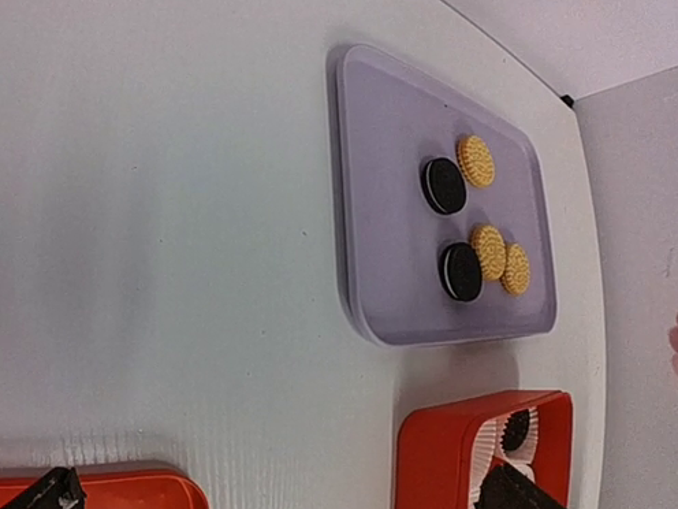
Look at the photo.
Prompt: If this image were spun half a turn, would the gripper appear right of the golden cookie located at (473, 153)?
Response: Yes

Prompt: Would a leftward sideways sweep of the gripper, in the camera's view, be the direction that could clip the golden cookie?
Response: No

